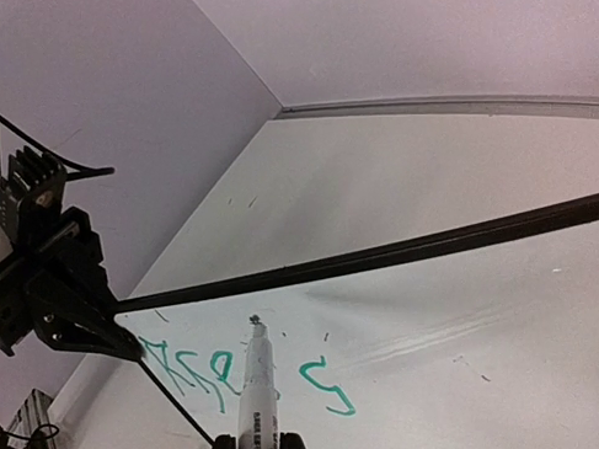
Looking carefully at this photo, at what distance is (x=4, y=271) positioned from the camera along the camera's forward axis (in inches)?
8.45

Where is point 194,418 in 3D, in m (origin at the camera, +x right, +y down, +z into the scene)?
(-0.066, 0.126, 0.249)

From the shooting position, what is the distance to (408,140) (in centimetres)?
52.5

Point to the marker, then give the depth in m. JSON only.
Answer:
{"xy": [257, 389], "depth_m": 0.108}

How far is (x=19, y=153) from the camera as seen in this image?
17.6 centimetres

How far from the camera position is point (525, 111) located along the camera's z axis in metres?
0.449

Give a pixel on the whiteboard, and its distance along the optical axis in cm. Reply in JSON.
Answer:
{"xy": [468, 346], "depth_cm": 14.0}

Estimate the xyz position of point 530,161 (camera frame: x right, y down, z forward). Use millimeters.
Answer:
(236, -64, 386)

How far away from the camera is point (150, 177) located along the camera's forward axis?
0.722 metres

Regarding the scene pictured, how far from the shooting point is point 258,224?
0.603m

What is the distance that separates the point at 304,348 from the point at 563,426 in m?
0.121

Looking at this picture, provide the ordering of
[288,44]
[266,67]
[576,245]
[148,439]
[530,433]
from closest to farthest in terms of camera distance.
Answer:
1. [576,245]
2. [530,433]
3. [148,439]
4. [288,44]
5. [266,67]

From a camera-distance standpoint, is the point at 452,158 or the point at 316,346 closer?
the point at 316,346

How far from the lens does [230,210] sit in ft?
2.222

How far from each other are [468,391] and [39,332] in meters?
0.253

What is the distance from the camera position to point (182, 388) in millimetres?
232

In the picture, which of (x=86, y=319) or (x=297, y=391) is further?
(x=86, y=319)

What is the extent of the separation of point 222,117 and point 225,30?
0.173 m

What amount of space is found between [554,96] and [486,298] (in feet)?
1.442
